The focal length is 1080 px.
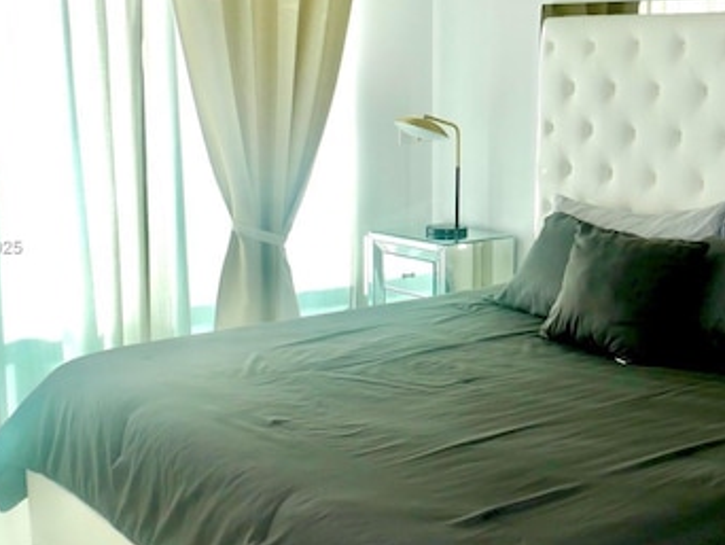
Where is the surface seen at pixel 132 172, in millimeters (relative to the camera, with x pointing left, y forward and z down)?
(849, 4056, -370)

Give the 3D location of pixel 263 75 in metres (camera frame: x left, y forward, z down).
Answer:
(0.38, 4.26, -0.77)

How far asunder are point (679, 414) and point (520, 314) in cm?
110

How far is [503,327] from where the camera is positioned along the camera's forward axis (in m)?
3.50

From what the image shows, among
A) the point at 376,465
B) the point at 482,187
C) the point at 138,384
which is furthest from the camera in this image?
the point at 482,187

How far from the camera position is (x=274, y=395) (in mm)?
2828

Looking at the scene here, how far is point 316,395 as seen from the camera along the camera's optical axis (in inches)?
112

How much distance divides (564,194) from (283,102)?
117 centimetres

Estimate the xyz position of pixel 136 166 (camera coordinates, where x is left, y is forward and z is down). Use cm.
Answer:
(83, 406, -39)

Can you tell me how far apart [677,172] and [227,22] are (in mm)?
1767

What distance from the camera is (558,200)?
397 cm

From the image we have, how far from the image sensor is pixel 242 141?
424 centimetres

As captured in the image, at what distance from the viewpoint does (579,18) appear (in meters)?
3.97

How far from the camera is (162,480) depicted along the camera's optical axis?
2.53 m

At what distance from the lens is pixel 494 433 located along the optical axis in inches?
98.4

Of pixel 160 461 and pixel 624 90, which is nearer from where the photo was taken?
pixel 160 461

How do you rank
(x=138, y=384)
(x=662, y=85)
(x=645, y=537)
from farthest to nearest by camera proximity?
(x=662, y=85) > (x=138, y=384) > (x=645, y=537)

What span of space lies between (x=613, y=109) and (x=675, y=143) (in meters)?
0.29

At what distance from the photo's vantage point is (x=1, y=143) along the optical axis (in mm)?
3820

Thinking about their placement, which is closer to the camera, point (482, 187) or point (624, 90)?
point (624, 90)

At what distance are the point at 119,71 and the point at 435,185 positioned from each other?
158 cm

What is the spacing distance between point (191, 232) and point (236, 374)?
143 cm

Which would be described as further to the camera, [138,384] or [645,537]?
[138,384]
